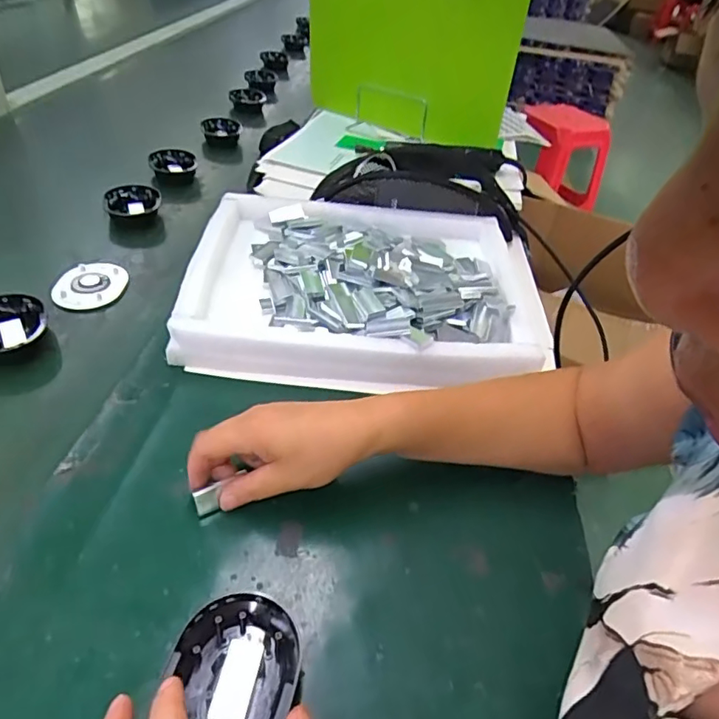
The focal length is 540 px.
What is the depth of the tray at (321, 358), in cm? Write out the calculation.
Opposite edges: (179, 288), (550, 327)
True size ≈ 42.4 cm
Apparent size = √((550 − 179)² + (327 − 288)²) = 373 px
Distance = focal length × true size ÷ apparent size = 540 × 42.4 ÷ 373 = 61.4 cm
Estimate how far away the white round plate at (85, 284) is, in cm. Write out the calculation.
Opposite edges: (52, 287), (126, 287)
True size ≈ 8.3 cm
Apparent size = 126 − 52 = 74 px
Distance = focal length × true size ÷ apparent size = 540 × 8.3 ÷ 74 = 60.6 cm
